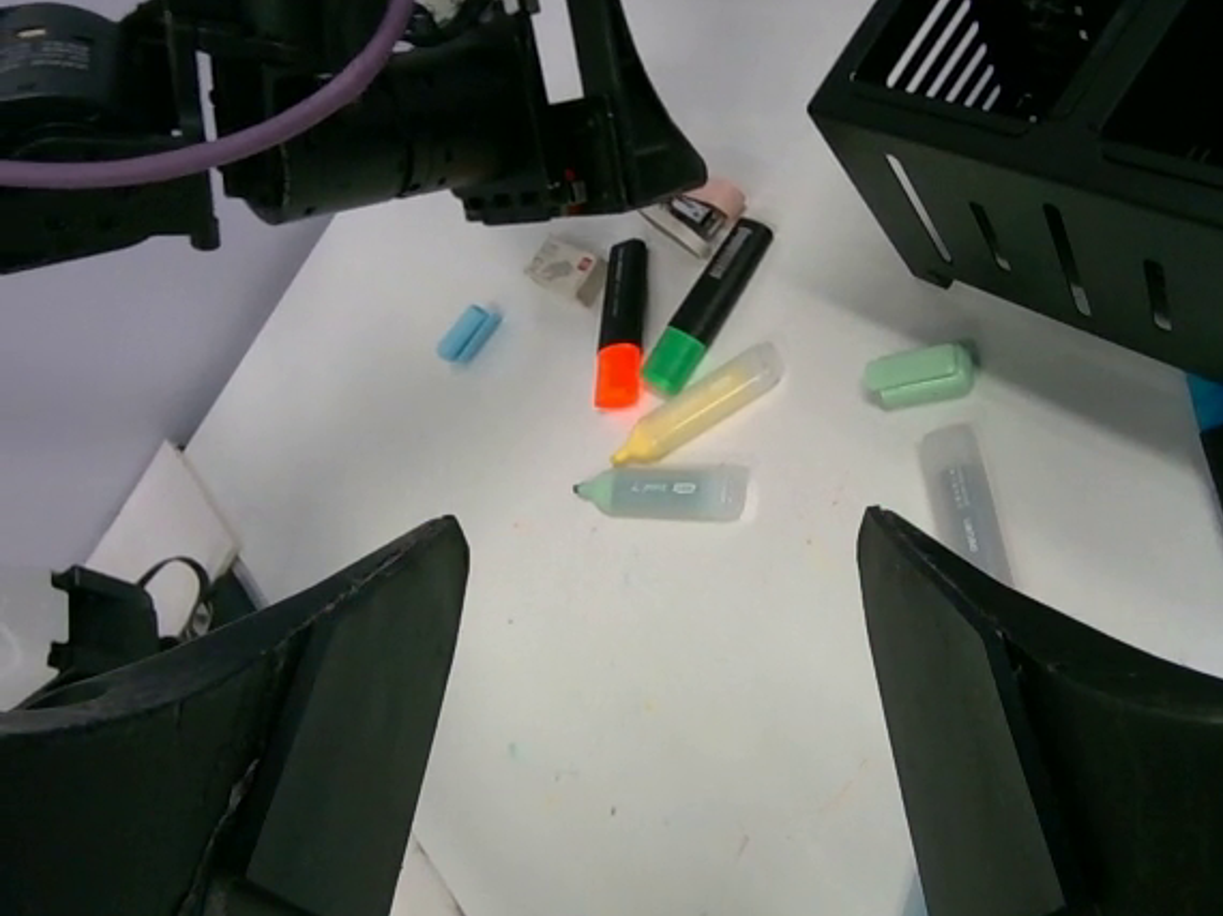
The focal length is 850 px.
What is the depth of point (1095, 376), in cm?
34.6
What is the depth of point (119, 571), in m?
0.697
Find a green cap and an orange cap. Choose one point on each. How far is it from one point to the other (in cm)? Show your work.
Green cap: at (679, 352), depth ≈ 44.8 cm
Orange cap: at (616, 363), depth ≈ 46.9 cm
Difference in the image plane ≈ 3.5 cm
Depth difference = 46.9 − 44.8 = 2.1 cm
Distance = √(difference in the image plane² + depth difference²) = √(3.5² + 2.1²) = 4.1 cm
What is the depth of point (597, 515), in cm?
45.7
